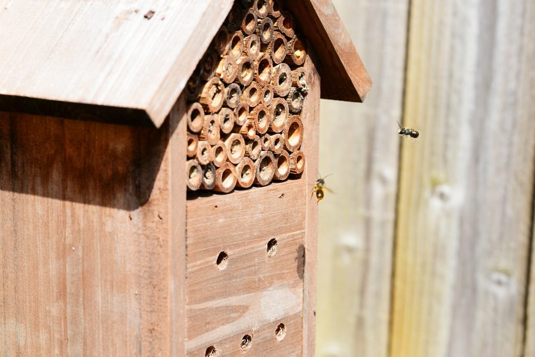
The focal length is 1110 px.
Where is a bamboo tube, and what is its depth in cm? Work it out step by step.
Location: (293, 133)
Edges: (291, 151), (294, 115)
Size in the image = sqrt((294 - 291)^2 + (151 - 115)^2) = 36 px
Actual size ≈ 1.6 cm
Depth = focal length * actual size / size in the image = 1110 * 1.6 / 36 = 49.3 cm
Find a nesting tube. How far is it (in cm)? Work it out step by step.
Location: (264, 169)
Edges: (262, 185), (267, 151)
Size in the image = sqrt((267 - 262)^2 + (185 - 151)^2) = 34 px
Actual size ≈ 1.5 cm
Depth = focal length * actual size / size in the image = 1110 * 1.5 / 34 = 49.0 cm
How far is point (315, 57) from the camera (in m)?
0.505
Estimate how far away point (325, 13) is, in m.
0.480
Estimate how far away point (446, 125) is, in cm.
64.5
